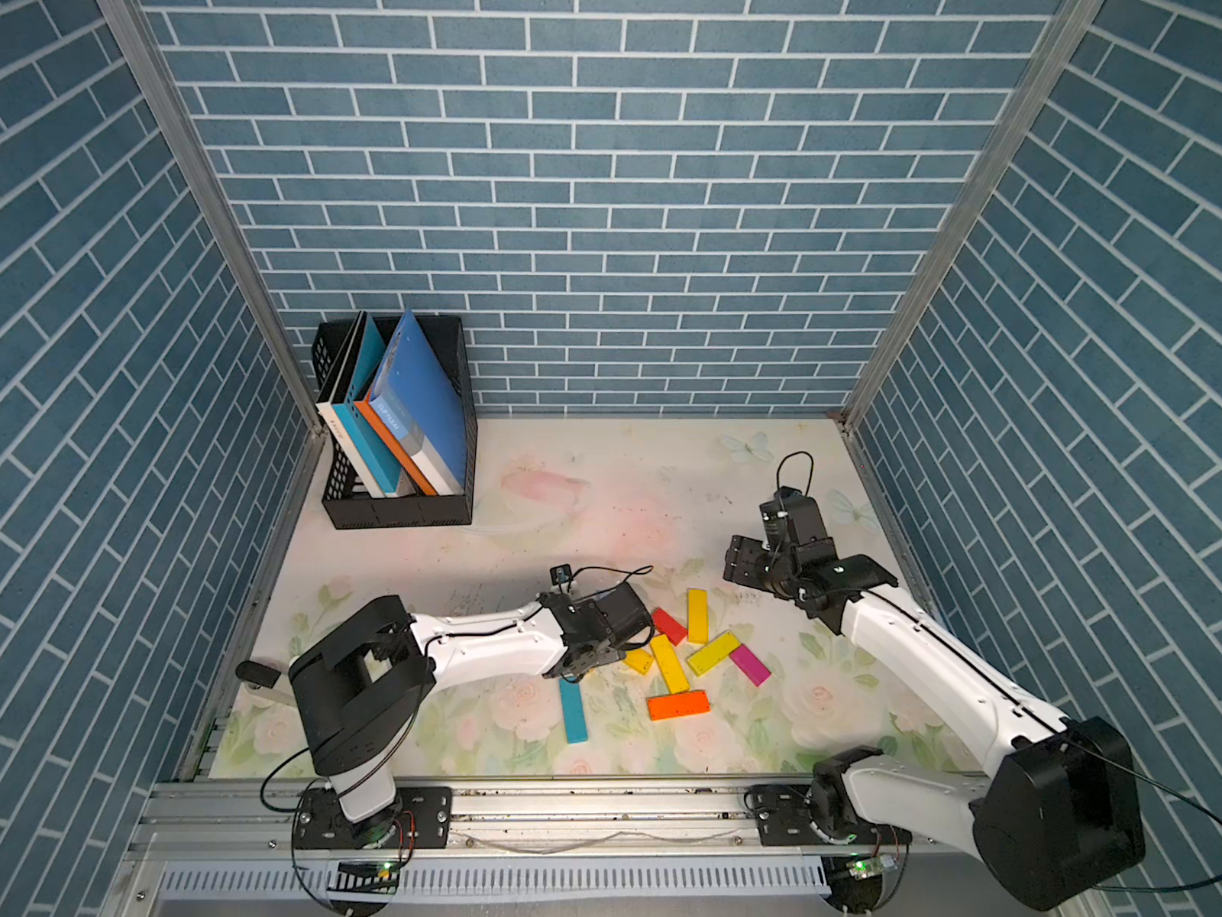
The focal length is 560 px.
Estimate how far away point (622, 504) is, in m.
1.096
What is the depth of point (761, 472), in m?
1.155
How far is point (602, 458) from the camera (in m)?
1.169
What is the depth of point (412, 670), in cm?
45.0
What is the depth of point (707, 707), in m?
0.841
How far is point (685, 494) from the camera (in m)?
1.116
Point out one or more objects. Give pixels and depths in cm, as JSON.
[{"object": "black mesh book basket", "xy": [353, 503], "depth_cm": 99.6}, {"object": "orange block", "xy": [671, 706], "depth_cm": 85.0}, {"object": "teal book", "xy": [370, 448], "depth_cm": 89.3}, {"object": "orange spine book", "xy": [408, 466], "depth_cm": 94.9}, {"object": "white black book", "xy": [361, 469], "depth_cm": 93.3}]
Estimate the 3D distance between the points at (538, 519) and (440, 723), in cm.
38.9
